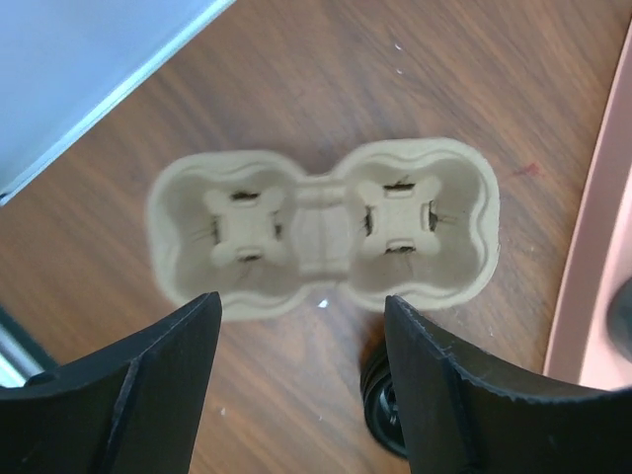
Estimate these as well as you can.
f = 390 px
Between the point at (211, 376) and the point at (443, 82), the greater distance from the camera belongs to the point at (211, 376).
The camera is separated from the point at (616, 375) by 11.8 inches.
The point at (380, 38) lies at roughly 10.9 inches from the camera.
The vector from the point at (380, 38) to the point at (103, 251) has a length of 10.7 inches.
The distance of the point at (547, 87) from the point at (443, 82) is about 3.0 inches.
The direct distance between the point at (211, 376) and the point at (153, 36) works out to 10.8 inches.
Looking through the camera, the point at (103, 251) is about 12.3 inches away.
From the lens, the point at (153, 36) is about 11.0 inches away.
